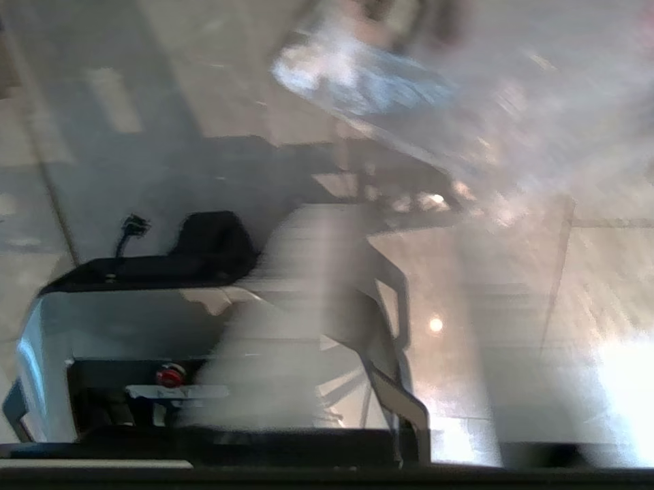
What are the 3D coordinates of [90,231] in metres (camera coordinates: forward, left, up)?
(0.763, 0.396, 0.023)

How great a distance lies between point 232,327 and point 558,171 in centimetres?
48.9

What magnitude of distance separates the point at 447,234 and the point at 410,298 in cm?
12.9

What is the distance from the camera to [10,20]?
2.071 feet

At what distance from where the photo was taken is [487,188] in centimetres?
63.0

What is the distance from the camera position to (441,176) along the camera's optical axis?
633 mm

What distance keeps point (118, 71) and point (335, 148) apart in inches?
12.81

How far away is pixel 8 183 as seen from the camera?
745mm

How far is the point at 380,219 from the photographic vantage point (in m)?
0.676

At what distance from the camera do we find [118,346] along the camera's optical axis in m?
0.525

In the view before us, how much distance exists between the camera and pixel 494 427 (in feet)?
2.699

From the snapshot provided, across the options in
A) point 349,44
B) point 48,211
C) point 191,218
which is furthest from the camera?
point 48,211

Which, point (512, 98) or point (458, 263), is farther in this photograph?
point (458, 263)

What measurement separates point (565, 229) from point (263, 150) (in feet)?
1.534

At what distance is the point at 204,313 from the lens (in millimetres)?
487

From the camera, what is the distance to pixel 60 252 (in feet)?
2.597

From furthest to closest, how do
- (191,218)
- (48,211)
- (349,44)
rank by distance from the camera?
(48,211)
(191,218)
(349,44)

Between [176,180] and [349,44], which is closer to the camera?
[349,44]

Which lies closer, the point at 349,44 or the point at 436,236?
the point at 349,44

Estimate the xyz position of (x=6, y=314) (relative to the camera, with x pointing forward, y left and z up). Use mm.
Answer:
(871, 609, -133)

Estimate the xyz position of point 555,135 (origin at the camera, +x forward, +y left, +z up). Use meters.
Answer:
(0.585, -0.316, 0.151)

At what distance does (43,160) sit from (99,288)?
0.347 meters

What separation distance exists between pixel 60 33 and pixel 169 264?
385 mm
